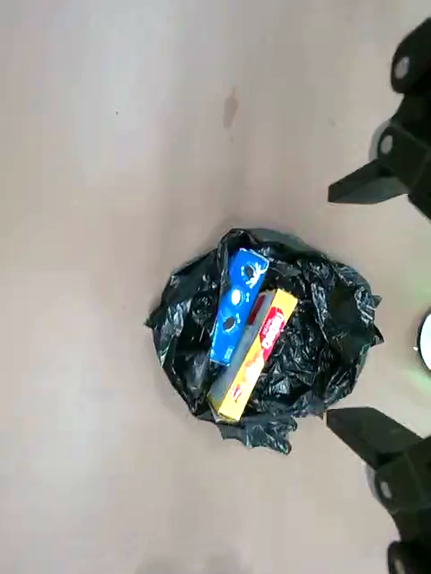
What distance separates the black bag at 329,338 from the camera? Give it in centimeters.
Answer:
61.8
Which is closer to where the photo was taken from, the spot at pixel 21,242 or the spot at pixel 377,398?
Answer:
spot at pixel 21,242
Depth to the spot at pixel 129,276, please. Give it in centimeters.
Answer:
54.7
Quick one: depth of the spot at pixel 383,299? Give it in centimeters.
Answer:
68.4
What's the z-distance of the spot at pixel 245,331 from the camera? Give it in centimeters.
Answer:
53.5
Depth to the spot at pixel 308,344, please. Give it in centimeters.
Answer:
62.6
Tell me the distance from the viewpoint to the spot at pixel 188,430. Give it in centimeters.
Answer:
56.5
